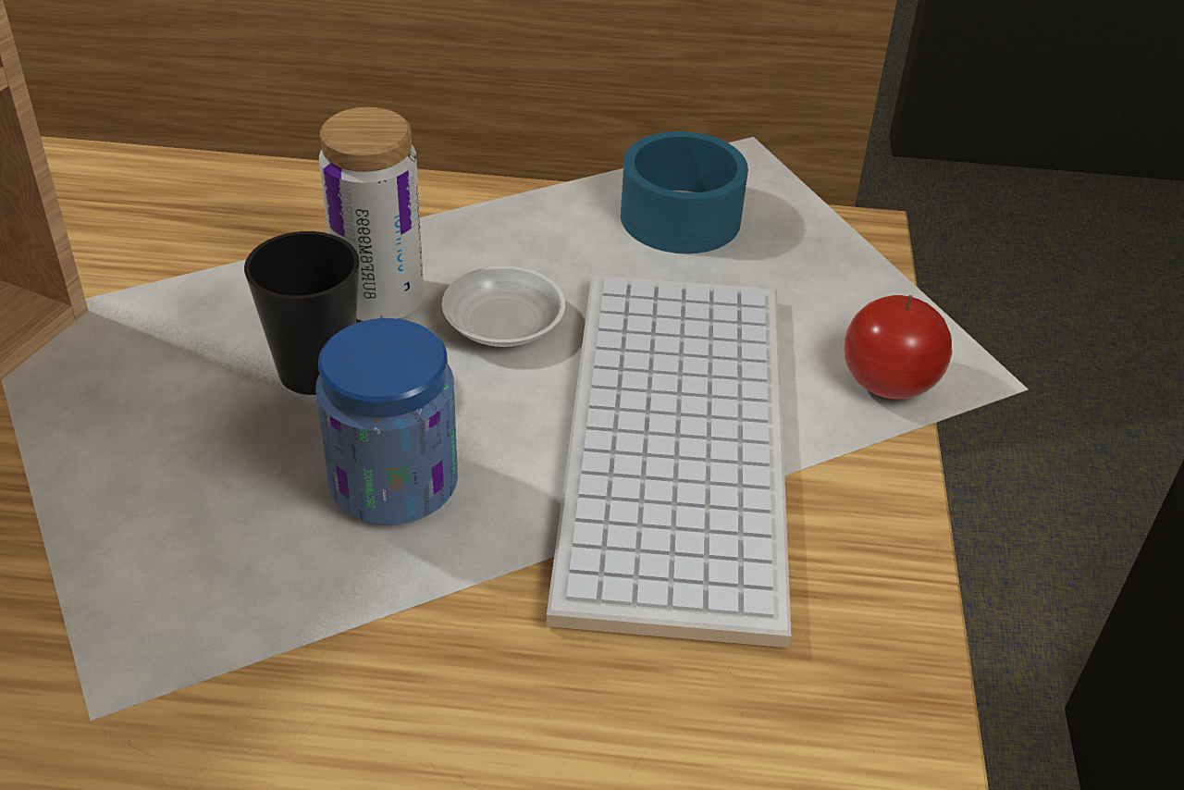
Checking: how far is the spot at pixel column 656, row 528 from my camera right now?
750mm.

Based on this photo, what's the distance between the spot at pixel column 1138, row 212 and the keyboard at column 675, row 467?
1657mm.

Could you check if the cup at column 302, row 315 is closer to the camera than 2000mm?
Yes.

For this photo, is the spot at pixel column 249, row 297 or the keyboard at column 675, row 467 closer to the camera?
The keyboard at column 675, row 467.

